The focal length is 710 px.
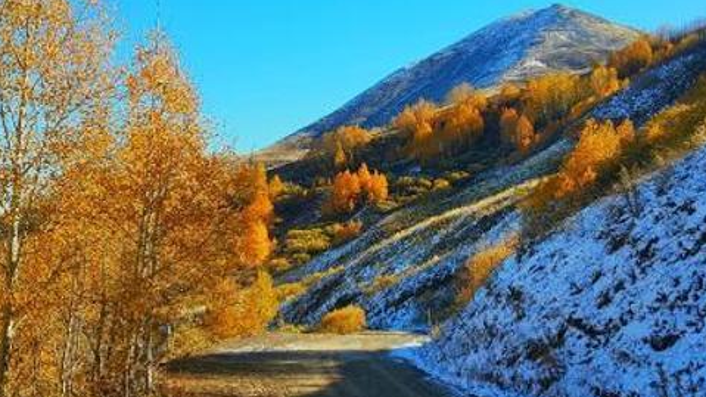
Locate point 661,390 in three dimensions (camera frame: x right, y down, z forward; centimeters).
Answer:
(713, 443, 1626)

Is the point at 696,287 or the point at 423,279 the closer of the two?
the point at 696,287

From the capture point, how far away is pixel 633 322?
62.5 feet

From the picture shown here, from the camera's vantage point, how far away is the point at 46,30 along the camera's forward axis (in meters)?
15.6

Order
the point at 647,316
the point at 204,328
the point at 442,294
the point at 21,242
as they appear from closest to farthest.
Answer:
the point at 21,242
the point at 647,316
the point at 204,328
the point at 442,294

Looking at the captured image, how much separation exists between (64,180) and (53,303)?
3.00 metres

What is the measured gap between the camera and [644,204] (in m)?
23.7

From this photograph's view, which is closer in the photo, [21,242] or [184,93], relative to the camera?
[21,242]

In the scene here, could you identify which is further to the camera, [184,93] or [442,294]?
[442,294]

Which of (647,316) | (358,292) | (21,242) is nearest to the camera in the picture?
(21,242)

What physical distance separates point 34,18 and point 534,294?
1814cm

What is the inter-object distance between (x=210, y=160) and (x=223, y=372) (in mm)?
15709

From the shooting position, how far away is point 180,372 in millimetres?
33586

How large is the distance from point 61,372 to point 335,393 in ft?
31.2

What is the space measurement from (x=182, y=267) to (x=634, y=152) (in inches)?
1054

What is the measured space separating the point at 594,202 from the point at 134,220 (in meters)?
17.7

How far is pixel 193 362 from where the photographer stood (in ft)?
123

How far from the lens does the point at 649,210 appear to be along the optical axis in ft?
75.5

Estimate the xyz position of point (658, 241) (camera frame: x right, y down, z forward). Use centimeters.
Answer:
(924, 130, 2107)

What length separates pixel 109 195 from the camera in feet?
59.1

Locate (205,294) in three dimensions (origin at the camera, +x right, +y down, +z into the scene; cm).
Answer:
(-433, 282, 2166)

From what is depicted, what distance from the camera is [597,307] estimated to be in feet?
69.3

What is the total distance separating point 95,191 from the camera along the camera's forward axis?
52.3 feet
